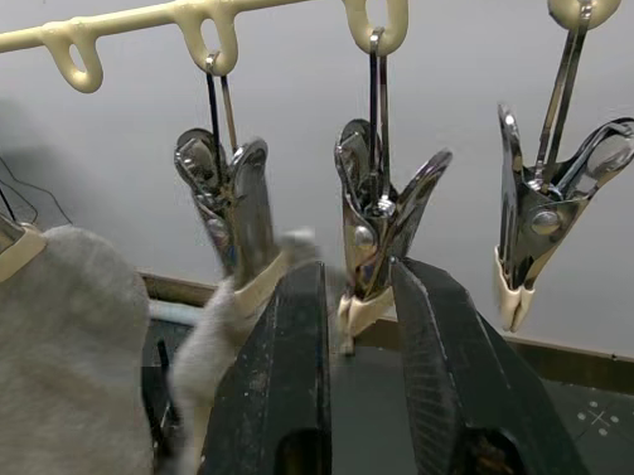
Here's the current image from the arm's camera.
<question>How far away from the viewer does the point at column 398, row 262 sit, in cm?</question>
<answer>10</answer>
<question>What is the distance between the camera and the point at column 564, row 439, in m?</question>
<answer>0.06</answer>
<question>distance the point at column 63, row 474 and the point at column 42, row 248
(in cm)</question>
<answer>10</answer>
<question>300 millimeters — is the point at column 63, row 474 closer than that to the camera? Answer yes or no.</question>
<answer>yes</answer>
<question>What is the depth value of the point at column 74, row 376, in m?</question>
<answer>0.21</answer>
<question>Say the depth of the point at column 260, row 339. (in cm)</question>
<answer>8</answer>
